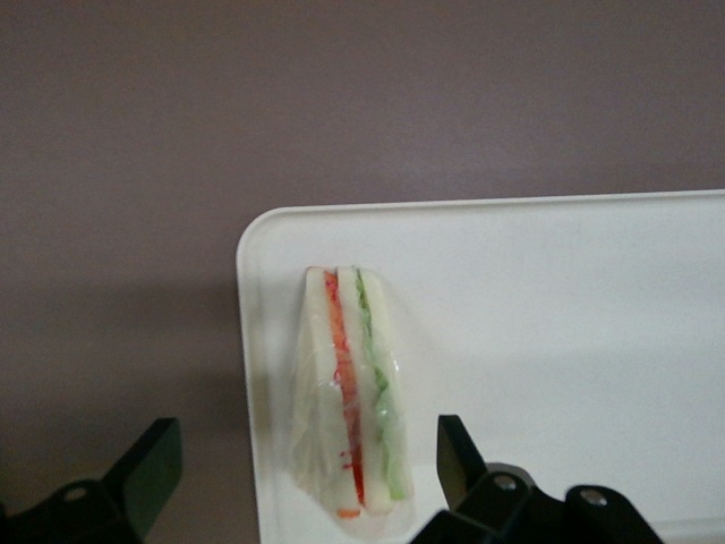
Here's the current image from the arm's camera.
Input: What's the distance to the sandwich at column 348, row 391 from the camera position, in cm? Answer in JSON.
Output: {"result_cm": 25.2}
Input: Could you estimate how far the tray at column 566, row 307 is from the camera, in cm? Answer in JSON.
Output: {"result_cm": 31.3}
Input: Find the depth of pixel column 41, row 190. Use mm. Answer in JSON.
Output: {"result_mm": 290}
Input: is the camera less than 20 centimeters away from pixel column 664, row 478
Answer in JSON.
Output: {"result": false}
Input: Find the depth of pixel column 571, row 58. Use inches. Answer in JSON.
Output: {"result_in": 11.6}
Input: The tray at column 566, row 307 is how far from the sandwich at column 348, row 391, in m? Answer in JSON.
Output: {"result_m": 0.171}
